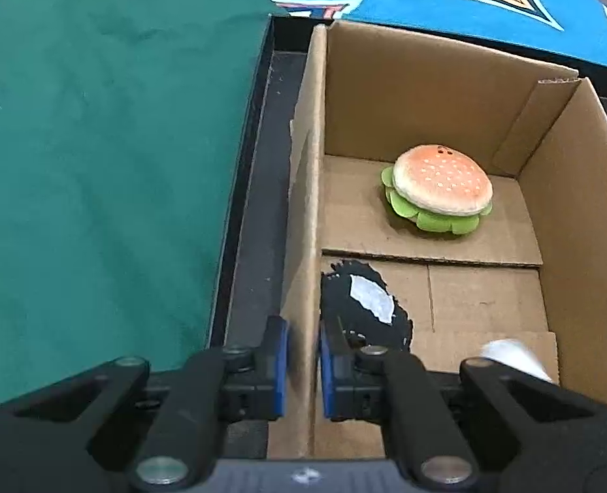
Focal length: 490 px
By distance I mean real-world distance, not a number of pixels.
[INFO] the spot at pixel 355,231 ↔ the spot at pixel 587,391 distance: 15 cm
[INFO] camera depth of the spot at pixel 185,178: 29 cm
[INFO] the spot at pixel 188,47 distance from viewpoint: 35 cm
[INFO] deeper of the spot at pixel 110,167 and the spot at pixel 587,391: the spot at pixel 110,167
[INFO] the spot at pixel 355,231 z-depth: 27 cm
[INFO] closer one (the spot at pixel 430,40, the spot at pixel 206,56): the spot at pixel 430,40
